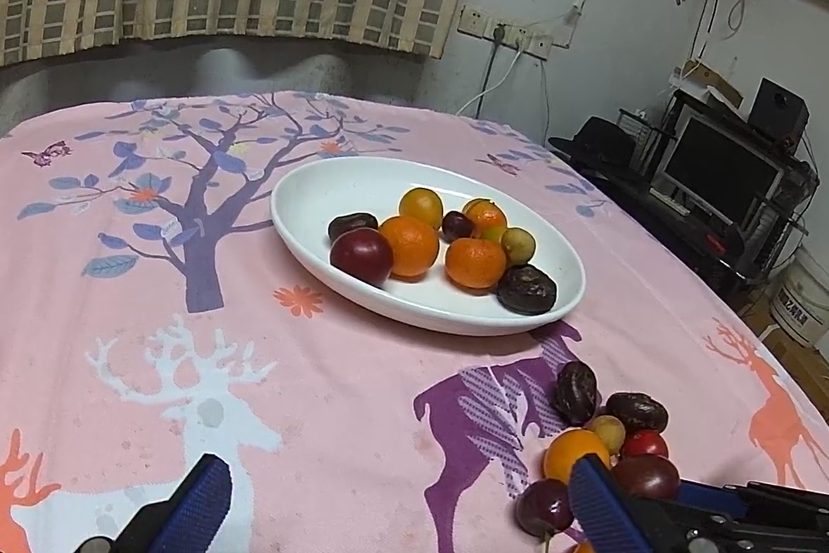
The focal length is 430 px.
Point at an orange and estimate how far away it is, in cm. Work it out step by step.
Location: (414, 241)
Opposite edges: (403, 216), (420, 275)
Apparent size = sqrt((420 - 403)**2 + (275 - 216)**2) = 61 px
Real size ~ 4.3 cm
Distance from the camera = focal length * real size / apparent size = 430 * 4.3 / 61 = 30.3 cm
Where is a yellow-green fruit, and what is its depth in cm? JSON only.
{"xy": [519, 245], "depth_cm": 29.7}
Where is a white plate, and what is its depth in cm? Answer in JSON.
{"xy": [320, 191], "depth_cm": 36.0}
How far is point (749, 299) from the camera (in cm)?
102.7
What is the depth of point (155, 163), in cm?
36.4
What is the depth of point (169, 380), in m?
0.200
